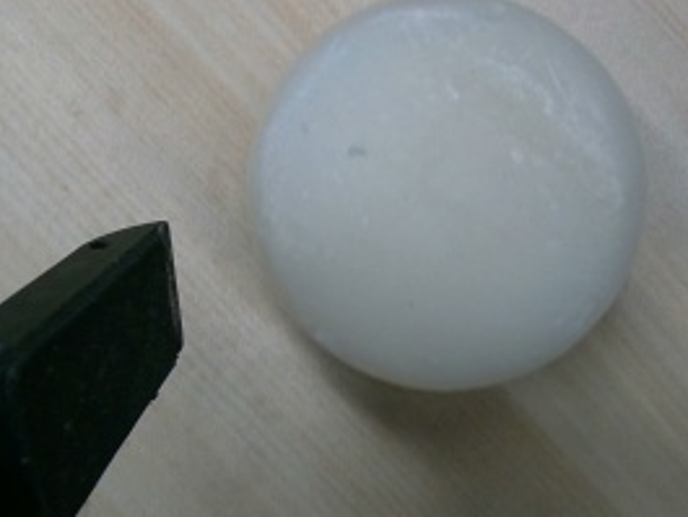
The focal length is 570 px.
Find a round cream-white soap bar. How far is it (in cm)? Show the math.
Location: (445, 172)
Edges: (253, 190), (642, 190)
Span in the image = 642 - 253 = 389 px
Real span ≈ 6.6 cm
Distance = focal length × real span / span in the image = 570 × 6.6 / 389 = 9.7 cm
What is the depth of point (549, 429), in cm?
12.4
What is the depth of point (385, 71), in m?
0.09
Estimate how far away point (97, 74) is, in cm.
12.3
